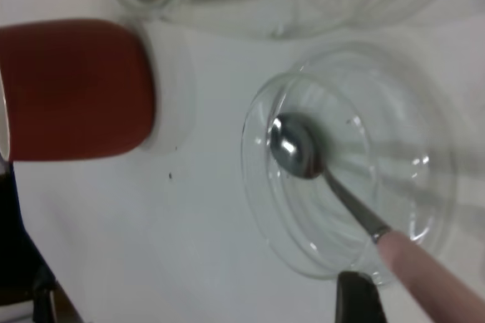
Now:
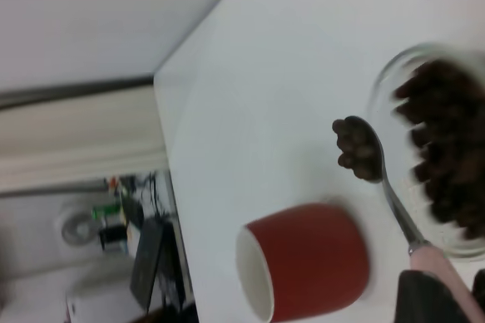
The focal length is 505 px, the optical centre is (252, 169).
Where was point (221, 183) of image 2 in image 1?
[31, 11]
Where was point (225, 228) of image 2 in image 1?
hidden
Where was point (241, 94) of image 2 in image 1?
out of view
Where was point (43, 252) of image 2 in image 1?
out of view
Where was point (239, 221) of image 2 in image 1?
hidden
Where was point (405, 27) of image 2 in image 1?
out of view
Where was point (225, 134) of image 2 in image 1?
out of view
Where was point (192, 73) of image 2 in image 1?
out of view
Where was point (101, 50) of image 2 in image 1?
out of view
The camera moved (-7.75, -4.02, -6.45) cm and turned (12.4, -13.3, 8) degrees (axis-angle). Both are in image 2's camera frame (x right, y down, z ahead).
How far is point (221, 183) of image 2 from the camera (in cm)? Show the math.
In image 1: (31, 11)
Lens distortion: small
With the camera's turn undone = (31, 11) rotated by (-12.4, 13.3, -8) degrees = (155, 153)
Shift in x = 155 - 221 = -66 px
Pixels from centre = 155 - 252 = -97 px
Depth = (focal length × move right - pixels from centre × move ahead) / shift = (505 × (-7.75) - (-97) × (-6.45)) / (-66) = (-3913.75 - 625.65) / (-66) = -4539.4 / (-66) = 68.8 cm
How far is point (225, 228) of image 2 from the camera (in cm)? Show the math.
In image 1: hidden, so can't triangulate
Depth ≈ 72.6 cm
